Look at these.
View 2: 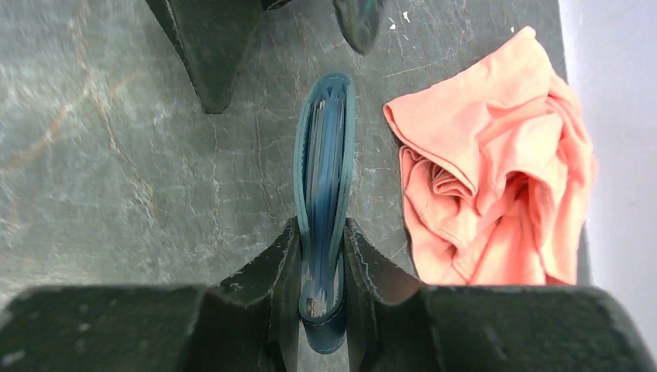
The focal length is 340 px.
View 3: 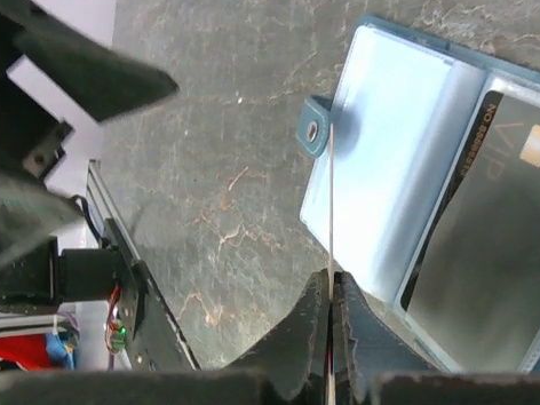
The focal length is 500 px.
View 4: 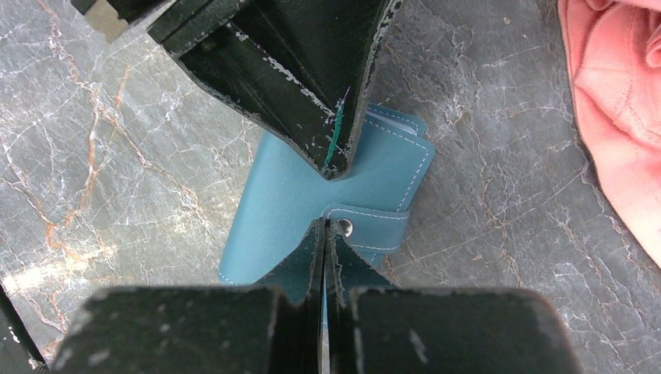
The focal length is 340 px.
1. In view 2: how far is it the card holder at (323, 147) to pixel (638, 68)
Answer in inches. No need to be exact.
23 inches.
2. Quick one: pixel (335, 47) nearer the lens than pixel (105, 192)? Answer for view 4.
Yep.
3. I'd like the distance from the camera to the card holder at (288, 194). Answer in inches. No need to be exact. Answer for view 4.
6 inches.
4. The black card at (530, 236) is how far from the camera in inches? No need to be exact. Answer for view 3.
5 inches.
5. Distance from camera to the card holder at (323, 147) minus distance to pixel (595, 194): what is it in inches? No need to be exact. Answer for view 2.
-15 inches.
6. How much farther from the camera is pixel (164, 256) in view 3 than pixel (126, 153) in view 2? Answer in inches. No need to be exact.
12 inches.
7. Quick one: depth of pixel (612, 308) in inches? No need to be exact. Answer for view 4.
8 inches.
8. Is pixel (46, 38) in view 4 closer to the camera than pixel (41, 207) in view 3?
Yep.
